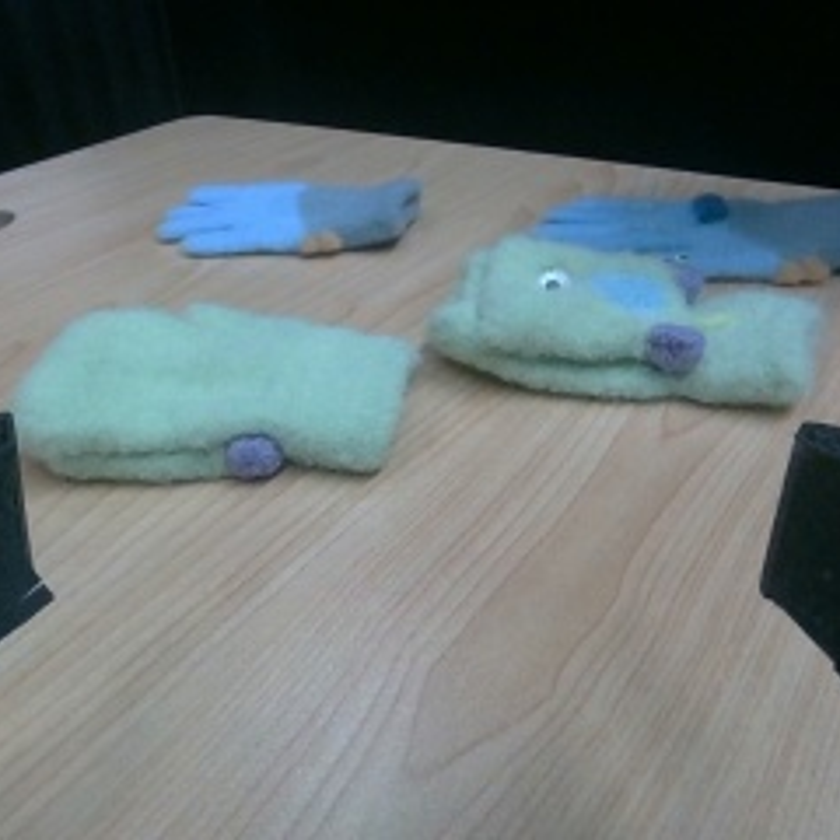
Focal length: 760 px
A robot must accept the correct claim about distance to the camera. Which does it accept: the fuzzy light-blue glove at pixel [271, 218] is nearer or the green mitten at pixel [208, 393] is nearer?
the green mitten is nearer

Switching sharp focus from the fuzzy light-blue glove to the green mitten, should the focus distance move farther or nearer?
nearer

If you stood in front of the camera, facing it, which way, right or left, would you turn your head to look straight at the green mitten?
right

